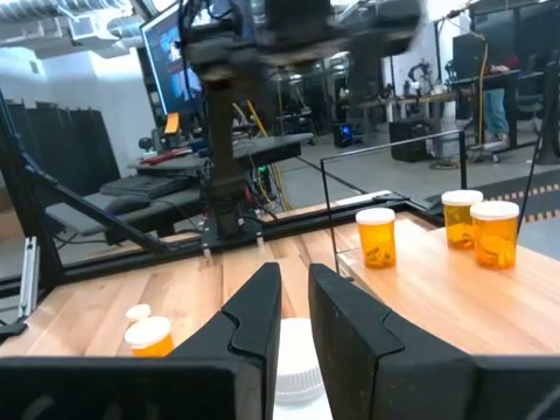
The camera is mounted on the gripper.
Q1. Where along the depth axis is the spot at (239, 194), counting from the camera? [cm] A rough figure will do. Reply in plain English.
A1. Measured from the camera, the spot at (239, 194) is 74 cm away.

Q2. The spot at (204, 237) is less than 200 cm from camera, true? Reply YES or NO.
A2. YES

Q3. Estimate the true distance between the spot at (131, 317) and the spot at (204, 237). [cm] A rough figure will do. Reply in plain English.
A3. The distance from the spot at (131, 317) to the spot at (204, 237) is 34 cm.

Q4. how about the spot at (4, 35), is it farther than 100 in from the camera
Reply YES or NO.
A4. YES

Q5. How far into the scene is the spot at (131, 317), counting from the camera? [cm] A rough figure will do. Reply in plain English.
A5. The spot at (131, 317) is at a depth of 43 cm.

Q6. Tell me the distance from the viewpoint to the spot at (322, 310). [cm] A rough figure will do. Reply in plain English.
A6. From the viewpoint of this photo, the spot at (322, 310) is 9 cm away.

